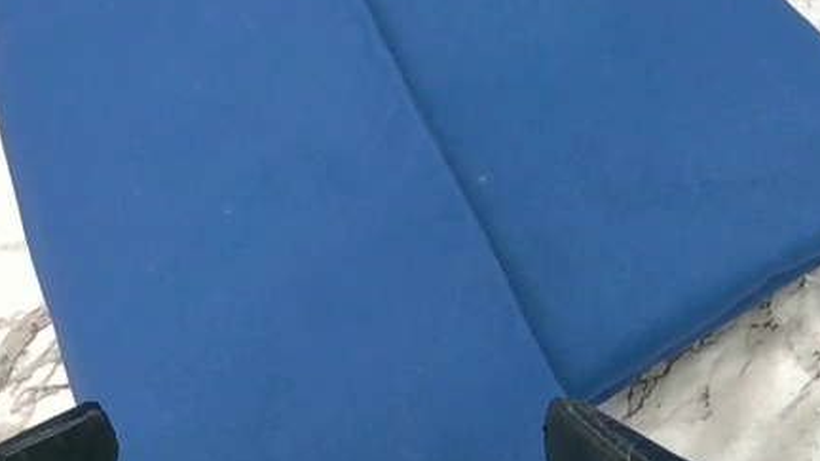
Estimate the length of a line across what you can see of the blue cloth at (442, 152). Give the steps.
Real span: about 27.5 cm
Opposite edges: (52, 316), (787, 8)
Span in pixels = sqrt((787 - 52)^2 + (316 - 8)^2) = 797 px
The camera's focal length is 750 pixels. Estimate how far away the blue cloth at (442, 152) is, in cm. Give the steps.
Distance from the camera = focal length * real span / span in pixels = 750 * 27.5 / 797 = 25.9 cm
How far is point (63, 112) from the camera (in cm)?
28.9
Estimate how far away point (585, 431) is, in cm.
12.5
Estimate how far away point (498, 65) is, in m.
0.250
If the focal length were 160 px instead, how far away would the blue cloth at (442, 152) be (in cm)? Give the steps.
Distance from the camera = focal length * real span / span in pixels = 160 * 27.5 / 797 = 5.5 cm
